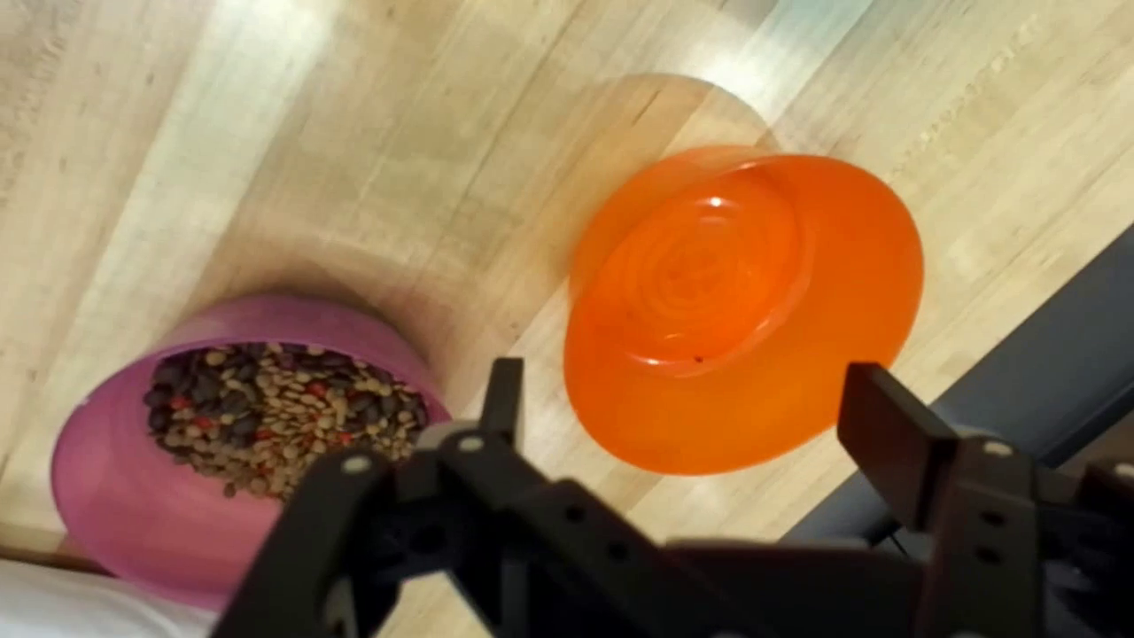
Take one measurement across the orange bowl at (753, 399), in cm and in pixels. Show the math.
Actual size ≈ 12.3 cm
Edge pixels: (571, 297), (910, 330)
Apparent size = √((910 - 571)² + (330 - 297)²) = 341 px
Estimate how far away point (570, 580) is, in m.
0.081
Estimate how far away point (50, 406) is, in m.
0.226
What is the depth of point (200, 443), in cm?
23.7
